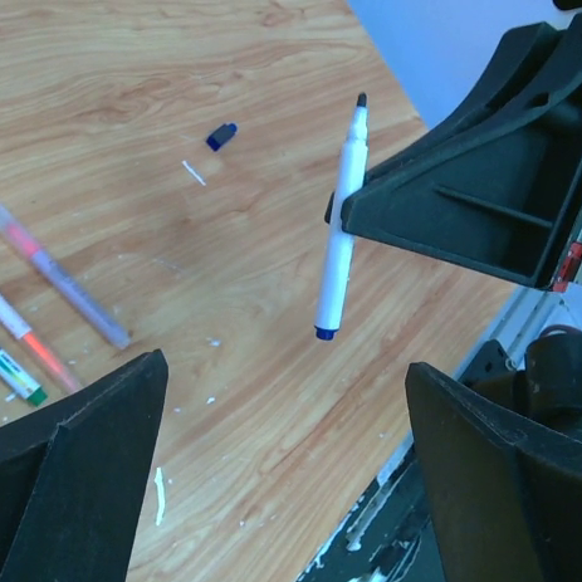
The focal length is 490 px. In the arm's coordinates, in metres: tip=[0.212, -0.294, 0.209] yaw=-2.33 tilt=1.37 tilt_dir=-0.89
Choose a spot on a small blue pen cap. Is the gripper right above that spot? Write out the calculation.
Small blue pen cap: at (324, 333)
Going straight down, the gripper lands at: (107, 452)
Error right in the image ≈ 0.027 m
Error up in the image ≈ 0.023 m
Image right, in the arm's axes = (cos(yaw), sin(yaw)) = (cos(-2.33), sin(-2.33)) = (-0.688, -0.725)
Image up, in the arm's axes = (-sin(yaw), cos(yaw)) = (0.725, -0.688)
Move = error right × image right + error up × image up = 0.027 × (-0.688, -0.725) + 0.023 × (0.725, -0.688) = (-0.002, -0.035) m
Goal = tip + move = (0.212, -0.294) + (-0.002, -0.035) = (0.210, -0.329) m
Distance to move = √((-0.002)² + (-0.035)²) = 0.035 m
Lined up (within 0.02 m)? 0.035 ≥ 0.02, so no
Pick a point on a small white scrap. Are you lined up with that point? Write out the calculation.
Small white scrap: at (160, 477)
Going straight down, the gripper lands at: (107, 452)
Error right in the image ≈ 0.036 m
Error up in the image ≈ -0.010 m
Image right, in the arm's axes = (cos(yaw), sin(yaw)) = (cos(-2.33), sin(-2.33)) = (-0.688, -0.725)
Image up, in the arm's axes = (-sin(yaw), cos(yaw)) = (0.725, -0.688)
Move = error right × image right + error up × image up = 0.036 × (-0.688, -0.725) + (-0.010) × (0.725, -0.688) = (-0.032, -0.019) m
Goal = tip + move = (0.212, -0.294) + (-0.032, -0.019) = (0.180, -0.313) m
Distance to move = √((-0.032)² + (-0.019)²) = 0.037 m
Lined up (within 0.02 m)? 0.037 ≥ 0.02, so no
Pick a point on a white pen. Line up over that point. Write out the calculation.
White pen: at (356, 147)
Going straight down, the gripper lands at: (107, 452)
Error right in the image ≈ 0.009 m
Error up in the image ≈ 0.072 m
Image right, in the arm's axes = (cos(yaw), sin(yaw)) = (cos(-2.33), sin(-2.33)) = (-0.688, -0.725)
Image up, in the arm's axes = (-sin(yaw), cos(yaw)) = (0.725, -0.688)
Move = error right × image right + error up × image up = 0.009 × (-0.688, -0.725) + 0.072 × (0.725, -0.688) = (0.046, -0.056) m
Goal = tip + move = (0.212, -0.294) + (0.046, -0.056) = (0.258, -0.350) m
Distance to move = √(0.046² + (-0.056)²) = 0.072 m
Lined up before moving (within 0.02 m)? 0.072 ≥ 0.02, so no
